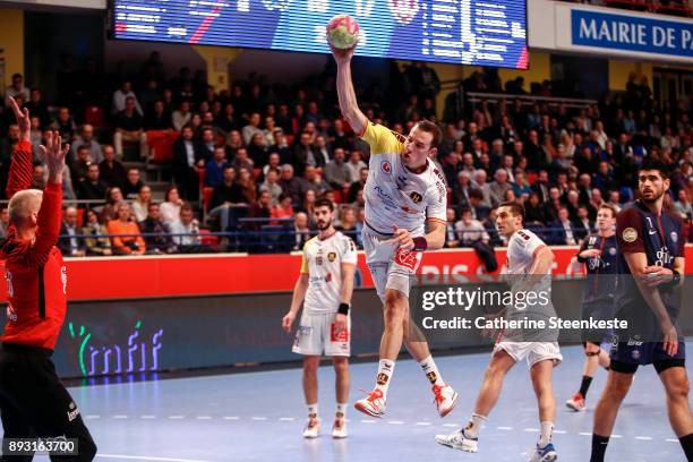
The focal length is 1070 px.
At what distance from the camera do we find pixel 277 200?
18.6m

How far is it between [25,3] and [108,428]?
316 inches

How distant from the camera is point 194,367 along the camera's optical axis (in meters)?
15.7

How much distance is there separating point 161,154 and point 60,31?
4442mm

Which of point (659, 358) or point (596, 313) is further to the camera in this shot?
point (596, 313)

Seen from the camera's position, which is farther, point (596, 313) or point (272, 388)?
point (272, 388)

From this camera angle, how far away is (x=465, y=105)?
26.0m

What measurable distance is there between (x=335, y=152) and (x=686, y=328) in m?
7.15

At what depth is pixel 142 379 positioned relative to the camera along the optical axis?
586 inches

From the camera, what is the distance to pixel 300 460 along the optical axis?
30.8 feet

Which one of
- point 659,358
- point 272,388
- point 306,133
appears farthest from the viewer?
point 306,133

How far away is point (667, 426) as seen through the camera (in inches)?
424

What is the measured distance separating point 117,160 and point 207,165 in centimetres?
162

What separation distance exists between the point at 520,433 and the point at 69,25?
15.6m

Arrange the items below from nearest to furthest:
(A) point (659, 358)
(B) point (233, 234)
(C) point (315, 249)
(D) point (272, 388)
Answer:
(A) point (659, 358) → (C) point (315, 249) → (D) point (272, 388) → (B) point (233, 234)

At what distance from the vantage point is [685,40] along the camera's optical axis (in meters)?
25.0

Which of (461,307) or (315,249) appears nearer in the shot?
(315,249)

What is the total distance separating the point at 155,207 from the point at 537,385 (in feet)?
29.8

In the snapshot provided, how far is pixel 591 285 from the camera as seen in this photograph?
39.9 feet

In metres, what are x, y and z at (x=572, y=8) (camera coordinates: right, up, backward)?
(4.77, 4.70, -22.50)

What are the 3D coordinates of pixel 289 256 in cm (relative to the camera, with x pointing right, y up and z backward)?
(-94, -42, -1759)

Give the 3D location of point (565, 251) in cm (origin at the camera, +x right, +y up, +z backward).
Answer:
(433, -41, -2108)

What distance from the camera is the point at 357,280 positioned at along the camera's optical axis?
18125mm
